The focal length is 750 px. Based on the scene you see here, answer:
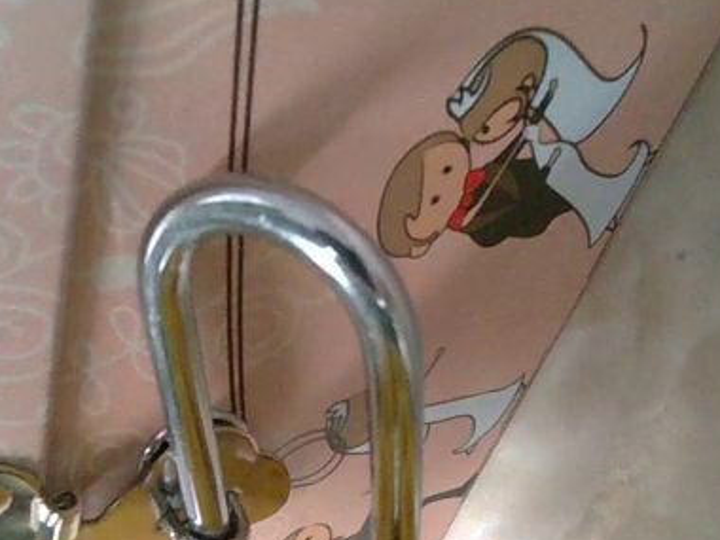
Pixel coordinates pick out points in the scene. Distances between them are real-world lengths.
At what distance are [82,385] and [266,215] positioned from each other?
29 mm

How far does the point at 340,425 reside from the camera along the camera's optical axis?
3.95 inches

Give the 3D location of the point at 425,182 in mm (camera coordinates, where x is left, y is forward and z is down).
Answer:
(-7, 85, -10)

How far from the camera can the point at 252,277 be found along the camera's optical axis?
0.263ft

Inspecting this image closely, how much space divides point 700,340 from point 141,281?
6.6 cm

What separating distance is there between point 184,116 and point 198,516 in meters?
0.045

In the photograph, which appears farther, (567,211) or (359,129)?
(567,211)

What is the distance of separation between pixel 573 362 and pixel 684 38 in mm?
44

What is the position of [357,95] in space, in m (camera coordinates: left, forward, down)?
(0.000, 0.074, -0.017)

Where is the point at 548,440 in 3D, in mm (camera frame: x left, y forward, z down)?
(-28, 109, 26)

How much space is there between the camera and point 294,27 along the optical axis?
2.65 inches

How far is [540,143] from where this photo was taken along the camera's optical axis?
9.0cm

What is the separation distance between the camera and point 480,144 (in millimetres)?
86

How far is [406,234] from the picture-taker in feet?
0.288

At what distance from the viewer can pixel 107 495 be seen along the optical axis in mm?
88

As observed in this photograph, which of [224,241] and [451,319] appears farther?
[451,319]

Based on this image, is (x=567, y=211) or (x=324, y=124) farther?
(x=567, y=211)

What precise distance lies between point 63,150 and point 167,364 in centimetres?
2.3

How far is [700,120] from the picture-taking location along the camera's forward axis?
9.1cm

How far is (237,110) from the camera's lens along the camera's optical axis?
7.0 cm

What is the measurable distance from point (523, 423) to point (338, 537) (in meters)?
0.034
